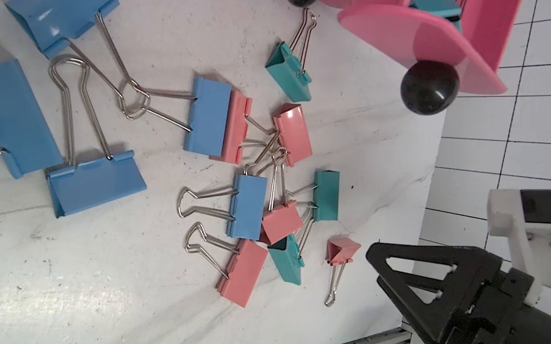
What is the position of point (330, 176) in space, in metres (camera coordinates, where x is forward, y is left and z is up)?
(0.399, -0.057, -0.005)

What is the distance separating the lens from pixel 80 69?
0.183m

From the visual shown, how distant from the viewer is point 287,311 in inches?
15.50

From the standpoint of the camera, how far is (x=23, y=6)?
0.498 feet

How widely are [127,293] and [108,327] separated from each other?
0.077ft

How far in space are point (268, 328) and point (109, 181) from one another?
0.245 m

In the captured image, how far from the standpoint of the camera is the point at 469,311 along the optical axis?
265 mm

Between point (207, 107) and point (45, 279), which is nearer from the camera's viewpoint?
point (45, 279)

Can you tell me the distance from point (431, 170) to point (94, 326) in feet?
2.146

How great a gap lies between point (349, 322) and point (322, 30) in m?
0.371

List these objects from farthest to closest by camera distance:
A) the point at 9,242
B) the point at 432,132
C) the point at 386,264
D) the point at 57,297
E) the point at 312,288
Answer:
1. the point at 432,132
2. the point at 312,288
3. the point at 386,264
4. the point at 57,297
5. the point at 9,242

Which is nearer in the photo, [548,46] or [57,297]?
[57,297]

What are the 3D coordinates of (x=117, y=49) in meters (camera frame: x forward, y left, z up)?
(0.199, 0.095, 0.069)

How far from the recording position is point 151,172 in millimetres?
230

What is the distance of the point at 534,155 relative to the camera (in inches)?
28.60

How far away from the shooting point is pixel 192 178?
26.1 centimetres

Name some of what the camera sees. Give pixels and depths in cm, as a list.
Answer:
- blue clips [16, 117]: 15.1 cm

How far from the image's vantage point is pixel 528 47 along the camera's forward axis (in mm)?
761
